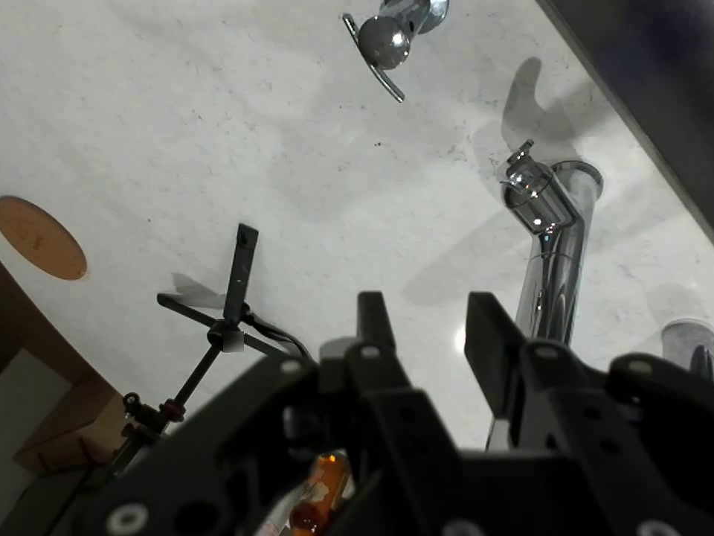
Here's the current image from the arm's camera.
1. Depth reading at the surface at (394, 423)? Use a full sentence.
As far as I can tell, the surface at (394, 423) is 9.5 centimeters from the camera.
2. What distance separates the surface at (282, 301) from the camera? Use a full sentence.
As far as I can tell, the surface at (282, 301) is 77.4 centimeters from the camera.
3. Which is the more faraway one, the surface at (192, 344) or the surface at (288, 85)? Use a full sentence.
Of the two, the surface at (192, 344) and the surface at (288, 85), the farther is the surface at (192, 344).
